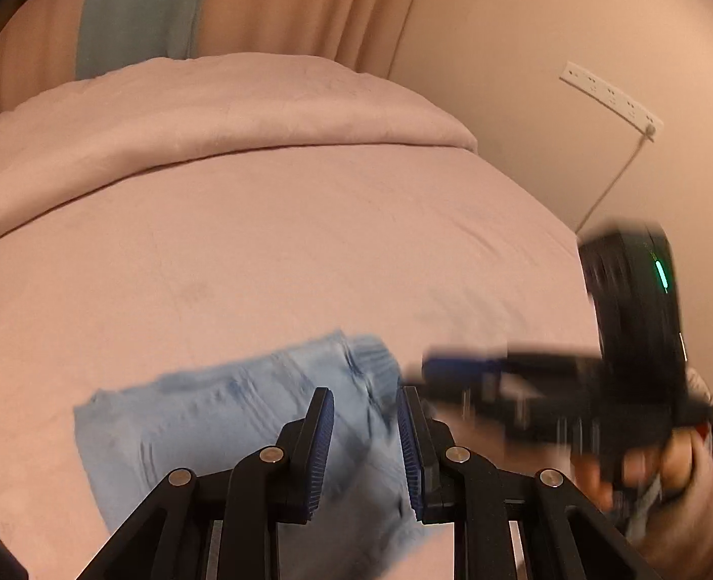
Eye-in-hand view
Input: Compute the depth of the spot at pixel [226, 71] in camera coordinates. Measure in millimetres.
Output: 688 mm.
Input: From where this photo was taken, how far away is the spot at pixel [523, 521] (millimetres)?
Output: 55 mm.
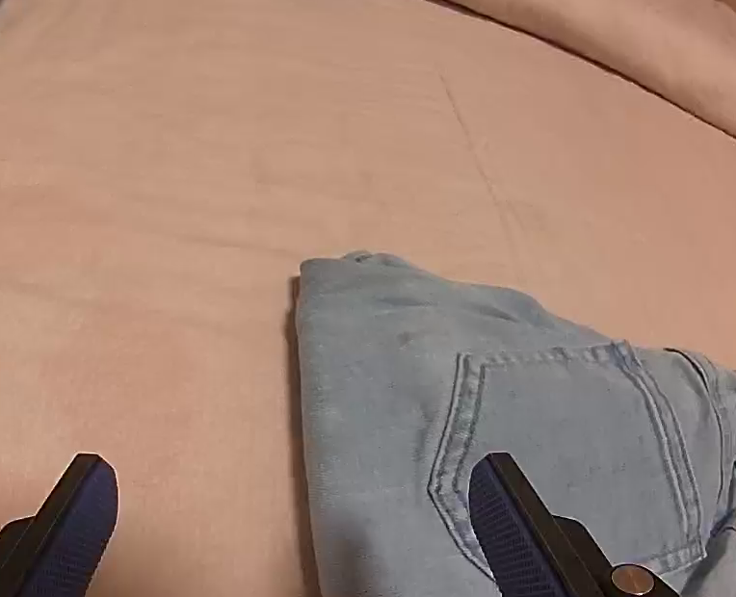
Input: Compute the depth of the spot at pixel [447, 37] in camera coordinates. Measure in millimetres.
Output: 487 mm.
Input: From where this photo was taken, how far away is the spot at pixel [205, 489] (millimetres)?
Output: 188 mm.
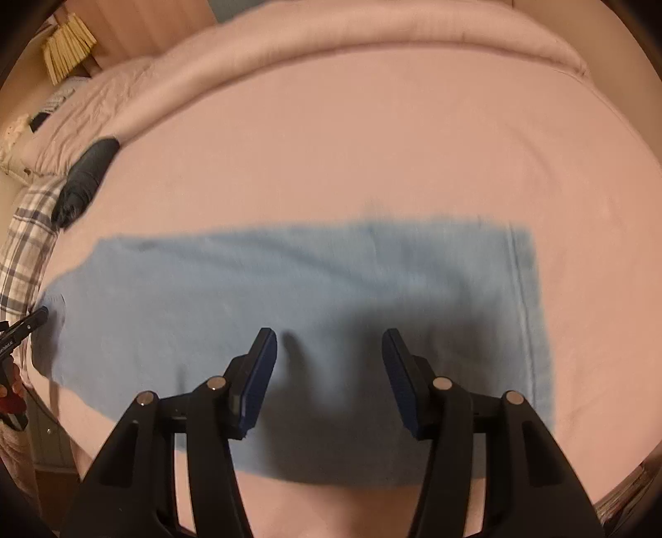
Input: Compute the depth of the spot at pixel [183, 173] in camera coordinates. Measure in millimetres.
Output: 277 mm.
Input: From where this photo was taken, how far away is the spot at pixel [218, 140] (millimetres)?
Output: 291 mm.
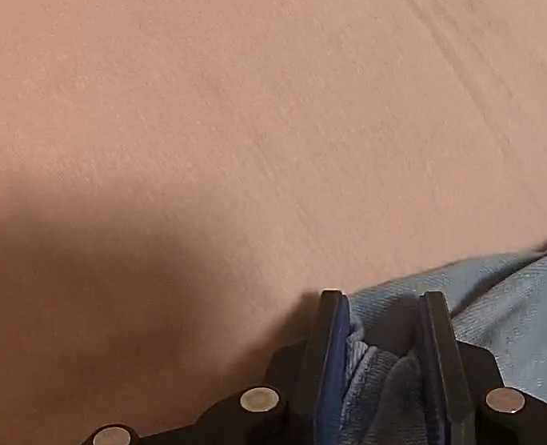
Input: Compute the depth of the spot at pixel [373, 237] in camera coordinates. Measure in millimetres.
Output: 137 mm.
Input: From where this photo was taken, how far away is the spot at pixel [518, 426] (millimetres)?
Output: 65 mm.
